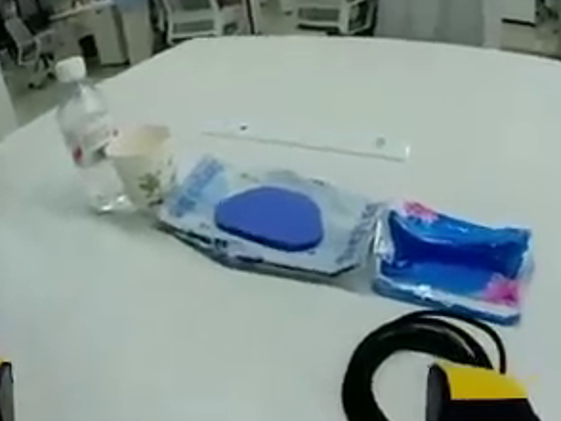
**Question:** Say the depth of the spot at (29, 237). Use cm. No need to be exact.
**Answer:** 41 centimeters

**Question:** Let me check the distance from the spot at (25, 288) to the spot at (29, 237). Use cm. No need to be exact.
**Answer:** 10 centimeters

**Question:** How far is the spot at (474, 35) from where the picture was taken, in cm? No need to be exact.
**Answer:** 130 centimeters

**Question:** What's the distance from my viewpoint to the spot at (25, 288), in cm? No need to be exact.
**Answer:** 34 centimeters

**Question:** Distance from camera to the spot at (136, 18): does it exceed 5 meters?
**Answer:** No

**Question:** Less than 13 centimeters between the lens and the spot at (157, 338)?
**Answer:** No

